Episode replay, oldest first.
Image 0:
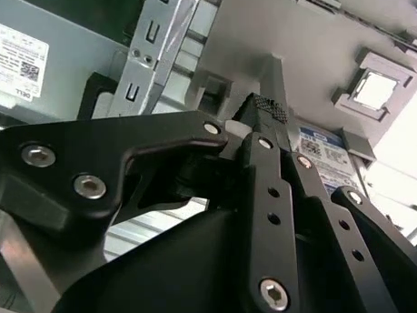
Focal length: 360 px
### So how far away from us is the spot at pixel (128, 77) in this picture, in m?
0.200

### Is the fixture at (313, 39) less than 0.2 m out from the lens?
No

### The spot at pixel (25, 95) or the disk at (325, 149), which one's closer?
spot at pixel (25, 95)

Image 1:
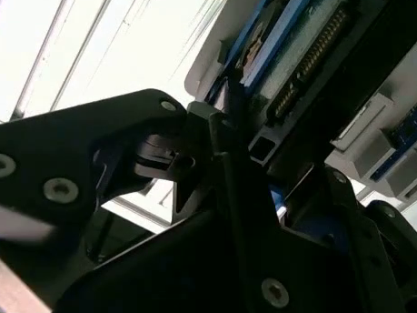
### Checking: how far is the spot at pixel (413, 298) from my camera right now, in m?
0.094

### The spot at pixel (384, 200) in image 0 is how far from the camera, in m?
0.447

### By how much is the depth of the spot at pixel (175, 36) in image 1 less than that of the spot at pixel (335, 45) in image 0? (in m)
0.083

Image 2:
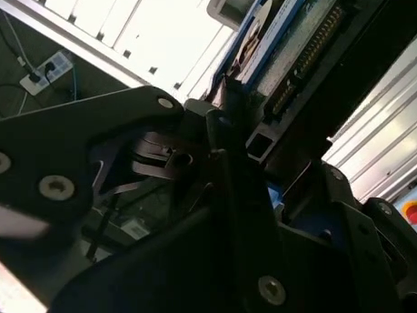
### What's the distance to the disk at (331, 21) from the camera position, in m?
0.106

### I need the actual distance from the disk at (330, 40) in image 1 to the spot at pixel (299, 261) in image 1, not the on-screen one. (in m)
0.064

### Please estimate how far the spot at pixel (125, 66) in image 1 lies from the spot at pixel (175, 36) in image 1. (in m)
0.045

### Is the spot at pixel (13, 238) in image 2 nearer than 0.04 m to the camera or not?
No

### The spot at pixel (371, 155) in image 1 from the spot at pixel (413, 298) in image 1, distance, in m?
0.193

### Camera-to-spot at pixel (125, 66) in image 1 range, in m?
0.267

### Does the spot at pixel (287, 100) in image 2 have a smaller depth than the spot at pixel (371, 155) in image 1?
Yes

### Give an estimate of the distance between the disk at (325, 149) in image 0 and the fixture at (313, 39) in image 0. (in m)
0.108

